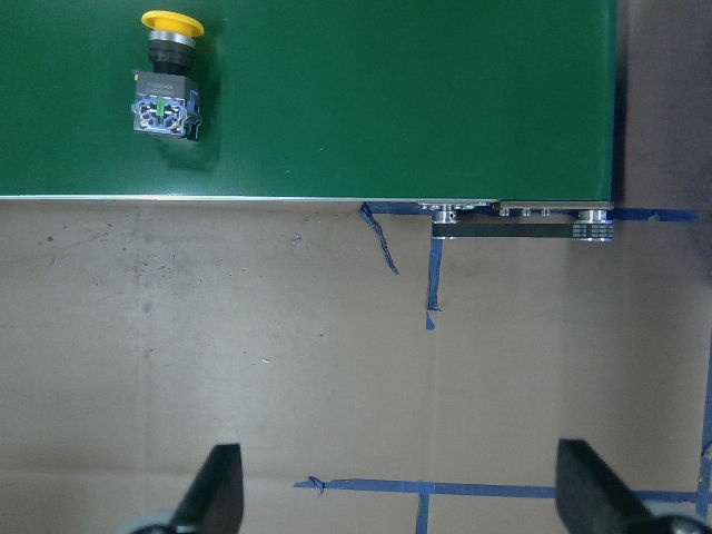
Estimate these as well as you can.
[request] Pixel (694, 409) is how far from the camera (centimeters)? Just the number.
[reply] 43.4
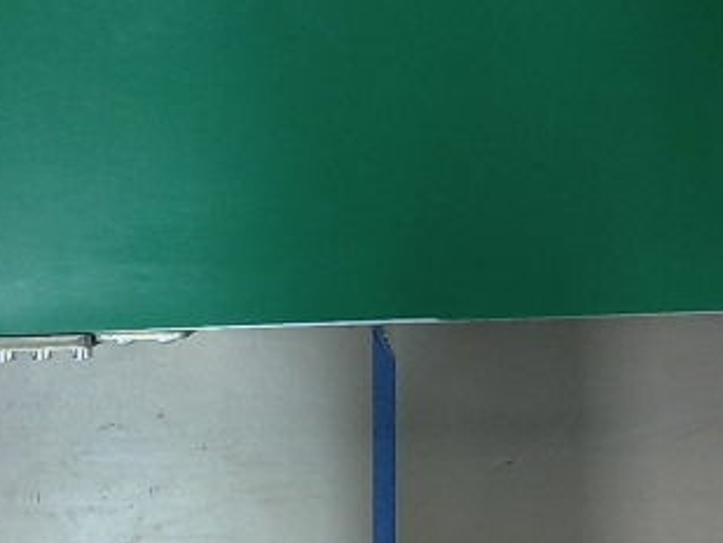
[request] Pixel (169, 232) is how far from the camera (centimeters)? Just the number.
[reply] 38.7
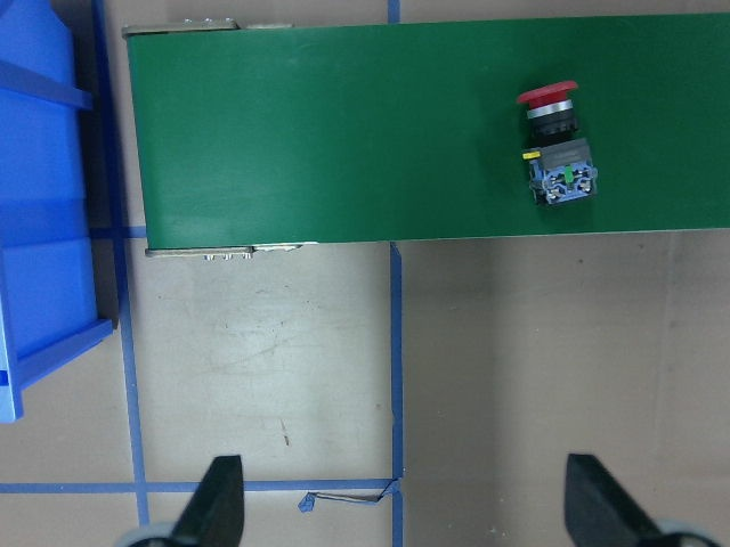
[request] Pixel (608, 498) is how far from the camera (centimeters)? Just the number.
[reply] 12.1
